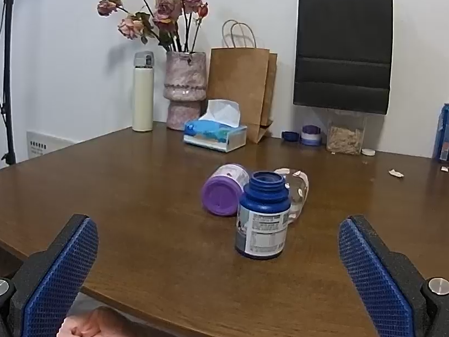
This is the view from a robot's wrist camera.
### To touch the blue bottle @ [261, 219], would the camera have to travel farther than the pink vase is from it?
no

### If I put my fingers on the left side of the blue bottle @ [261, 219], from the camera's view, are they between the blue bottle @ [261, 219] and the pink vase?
yes

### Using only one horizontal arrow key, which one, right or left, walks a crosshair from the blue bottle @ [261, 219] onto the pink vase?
left

